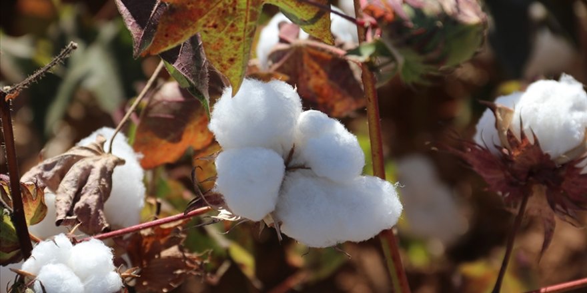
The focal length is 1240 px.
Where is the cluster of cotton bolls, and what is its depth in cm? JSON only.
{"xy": [297, 168], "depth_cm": 51.9}
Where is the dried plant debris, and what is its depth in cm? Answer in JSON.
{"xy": [79, 185], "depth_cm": 57.9}
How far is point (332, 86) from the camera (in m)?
0.68
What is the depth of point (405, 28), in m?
0.54
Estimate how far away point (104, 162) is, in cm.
58.6
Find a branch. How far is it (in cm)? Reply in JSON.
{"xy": [149, 224], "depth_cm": 55.6}
